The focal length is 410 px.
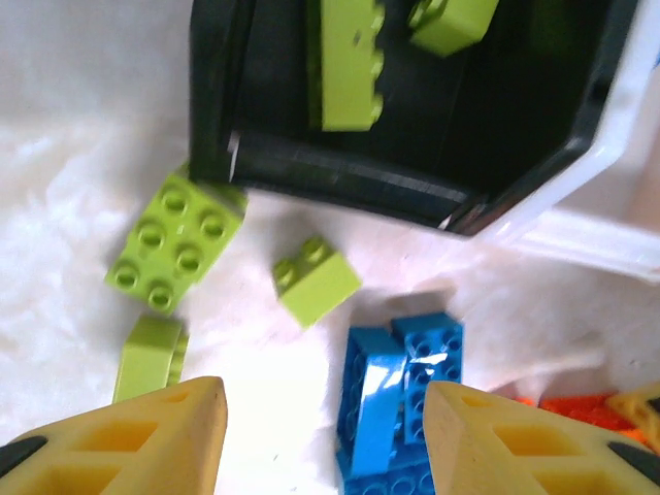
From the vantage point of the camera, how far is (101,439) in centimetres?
6.9

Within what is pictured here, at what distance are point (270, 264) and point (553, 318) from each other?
0.552ft

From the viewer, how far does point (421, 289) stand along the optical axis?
0.213 meters

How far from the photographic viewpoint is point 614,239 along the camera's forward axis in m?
0.179

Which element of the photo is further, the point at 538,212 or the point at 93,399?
the point at 93,399

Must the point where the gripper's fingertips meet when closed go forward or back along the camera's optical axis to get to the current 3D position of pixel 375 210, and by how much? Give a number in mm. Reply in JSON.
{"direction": "forward", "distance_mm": 70}

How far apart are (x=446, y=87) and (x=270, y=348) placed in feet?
0.494

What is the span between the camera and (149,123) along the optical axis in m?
0.169

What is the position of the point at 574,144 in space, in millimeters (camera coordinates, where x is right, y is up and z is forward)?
(77, 33, 123)

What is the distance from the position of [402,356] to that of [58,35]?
0.193 meters

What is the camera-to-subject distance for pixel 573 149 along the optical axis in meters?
0.124

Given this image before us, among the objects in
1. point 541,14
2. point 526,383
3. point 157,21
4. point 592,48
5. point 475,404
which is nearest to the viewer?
point 475,404

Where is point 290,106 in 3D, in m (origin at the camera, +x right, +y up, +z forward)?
(-0.014, 0.062, 0.175)

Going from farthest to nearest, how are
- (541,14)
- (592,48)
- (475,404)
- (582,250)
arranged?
(582,250)
(541,14)
(592,48)
(475,404)

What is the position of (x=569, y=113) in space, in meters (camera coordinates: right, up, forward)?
(0.075, 0.042, 0.122)

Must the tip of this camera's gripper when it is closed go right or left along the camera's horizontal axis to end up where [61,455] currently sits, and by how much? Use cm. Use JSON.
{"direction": "left", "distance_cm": 3.9}

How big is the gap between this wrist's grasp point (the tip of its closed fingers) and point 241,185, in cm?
8.8

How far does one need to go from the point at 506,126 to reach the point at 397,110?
54mm

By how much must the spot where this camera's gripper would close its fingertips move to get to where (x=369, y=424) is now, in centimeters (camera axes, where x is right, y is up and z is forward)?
(2.1, -4.7, 9.5)

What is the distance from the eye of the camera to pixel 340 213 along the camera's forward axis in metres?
0.195

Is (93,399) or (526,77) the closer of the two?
(526,77)

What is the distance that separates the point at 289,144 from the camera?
0.139 m

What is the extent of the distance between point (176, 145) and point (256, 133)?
55 millimetres

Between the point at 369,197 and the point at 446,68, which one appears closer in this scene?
the point at 369,197

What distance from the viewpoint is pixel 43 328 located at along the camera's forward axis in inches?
7.07

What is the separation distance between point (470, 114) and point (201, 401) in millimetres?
153

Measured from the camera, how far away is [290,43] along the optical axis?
170mm
